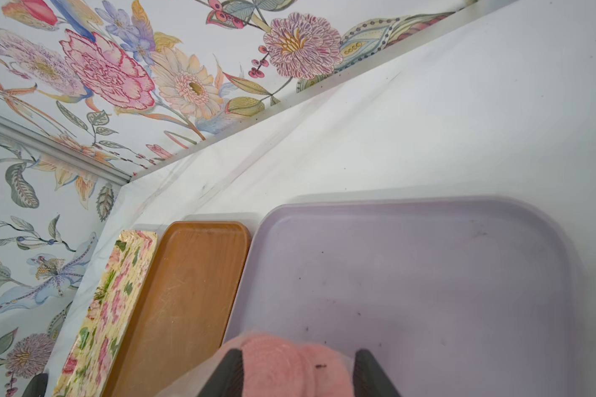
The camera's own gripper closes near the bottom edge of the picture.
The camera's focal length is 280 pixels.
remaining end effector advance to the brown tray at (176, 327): 17 cm.
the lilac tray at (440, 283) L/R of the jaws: Right.
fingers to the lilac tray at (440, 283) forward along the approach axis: 6 cm.
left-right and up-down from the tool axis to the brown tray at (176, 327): Left: 14 cm; down: 17 cm.
